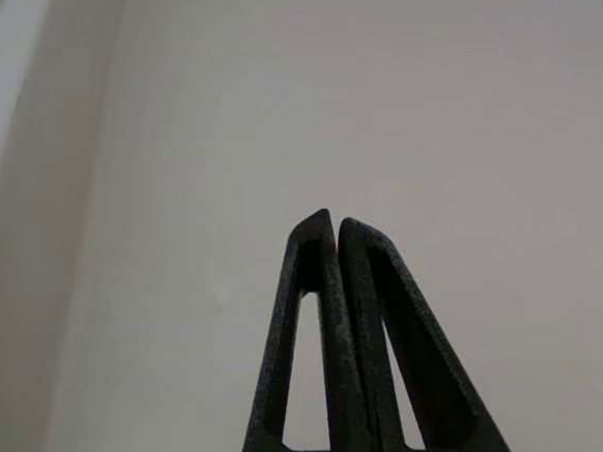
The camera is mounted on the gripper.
In terms of distance to the camera, between the spot at (39,396) and the counter located at (561,151) the larger belongs to the counter located at (561,151).
The spot at (481,84) has a depth from the camera of 0.304 m.
When the spot at (88,103) and the spot at (11,387) are compared by distance to the camera, the closer is the spot at (11,387).
The distance from the camera to the spot at (20,242) is 0.187 m.
The distance of the counter located at (561,151) from the spot at (39,396) is about 0.216 m.
The real-world distance between the spot at (20,242) and the spot at (29,227) is approximately 0.009 m.
Measured from the camera, the spot at (577,298) is 0.232 m away.
In camera coordinates, the spot at (29,227) has a depth of 0.195 m.
